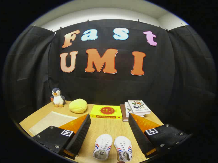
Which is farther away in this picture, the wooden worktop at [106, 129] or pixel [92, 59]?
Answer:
pixel [92, 59]
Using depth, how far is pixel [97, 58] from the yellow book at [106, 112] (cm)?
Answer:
67.2
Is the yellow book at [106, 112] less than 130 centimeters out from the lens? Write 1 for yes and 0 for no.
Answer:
1
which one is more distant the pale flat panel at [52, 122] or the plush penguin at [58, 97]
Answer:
plush penguin
